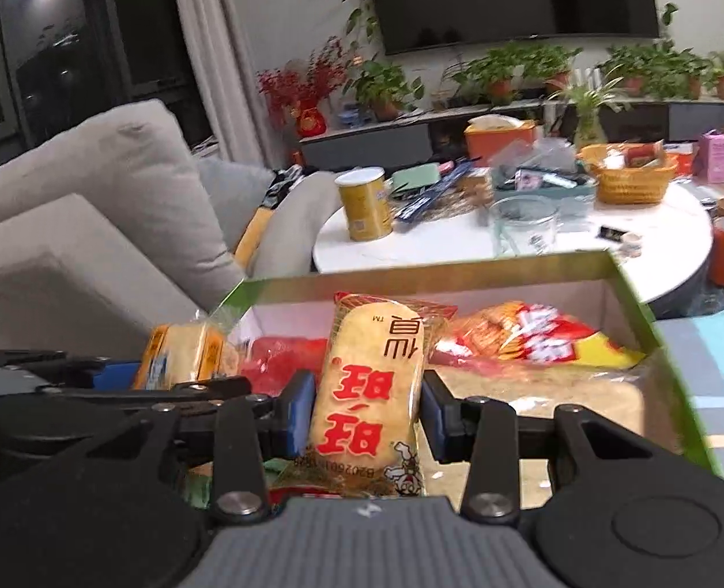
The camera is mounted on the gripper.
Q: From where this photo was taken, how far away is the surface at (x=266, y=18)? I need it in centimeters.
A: 199.3 centimeters
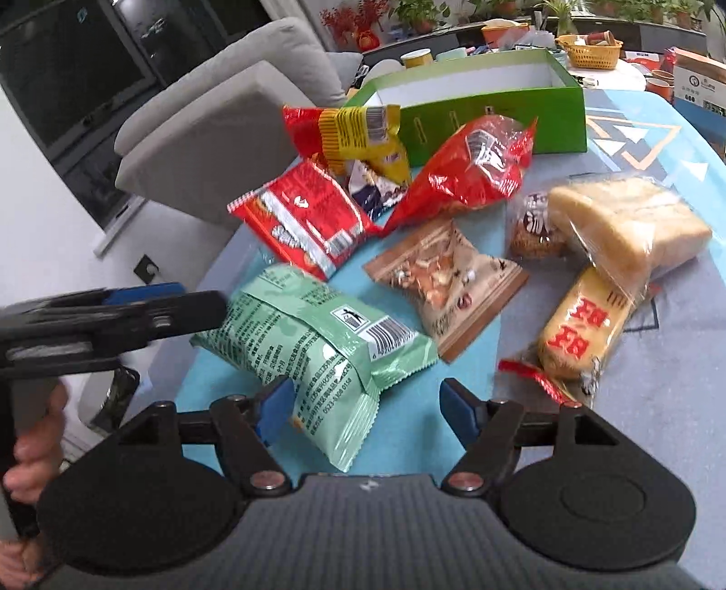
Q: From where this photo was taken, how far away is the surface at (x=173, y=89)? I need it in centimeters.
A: 54.6 centimeters
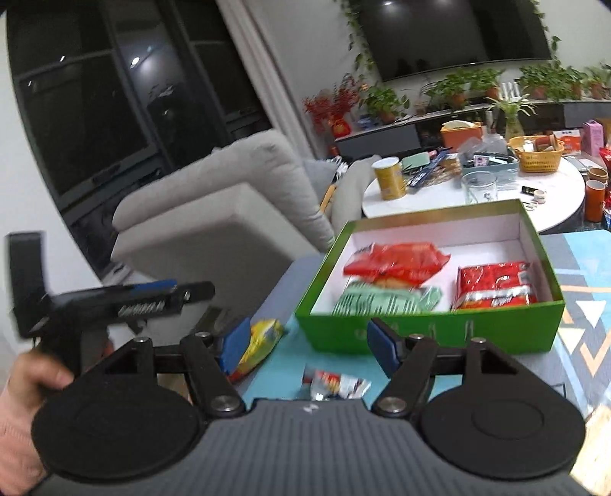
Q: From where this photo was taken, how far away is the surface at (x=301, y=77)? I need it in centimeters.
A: 215.7 centimeters
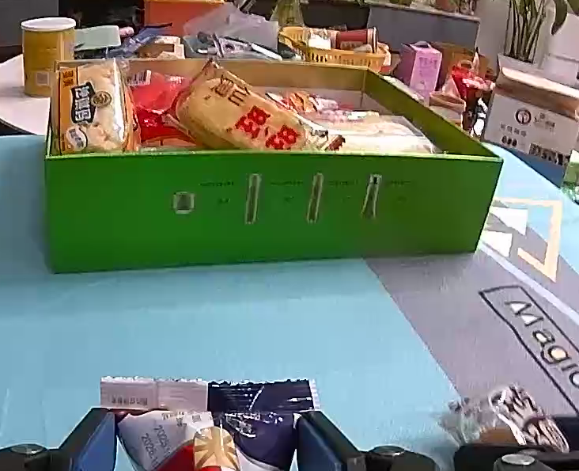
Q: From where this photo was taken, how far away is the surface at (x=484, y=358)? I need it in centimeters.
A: 29.9 centimeters
